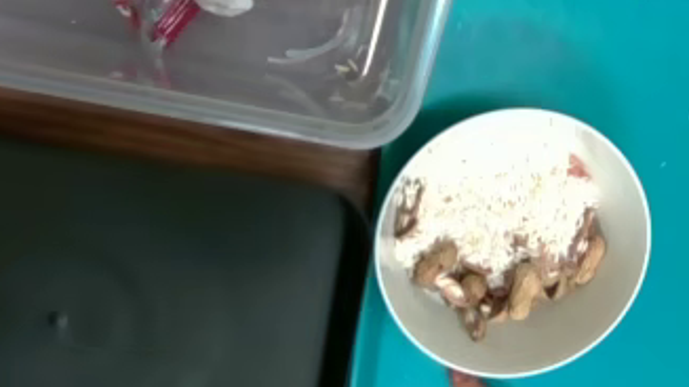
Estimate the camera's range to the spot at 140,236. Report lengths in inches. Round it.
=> 13 in
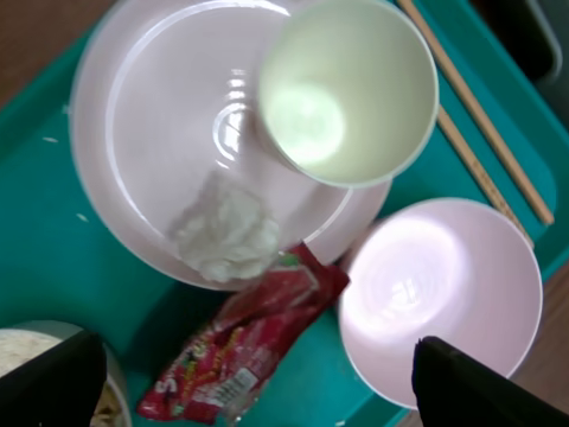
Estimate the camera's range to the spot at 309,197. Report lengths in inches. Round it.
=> 10 in
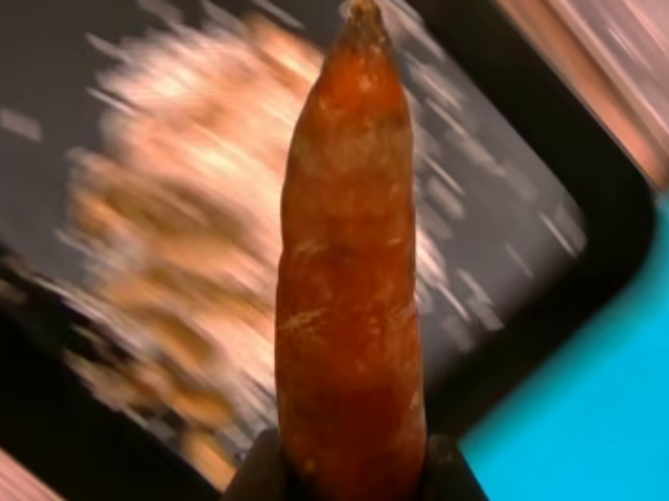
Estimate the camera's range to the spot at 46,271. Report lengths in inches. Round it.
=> 8 in
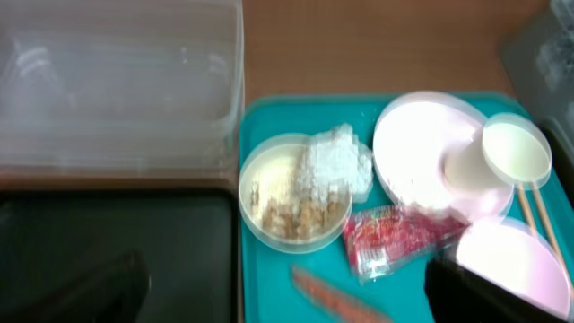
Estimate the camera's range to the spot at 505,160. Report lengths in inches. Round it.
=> 12 in
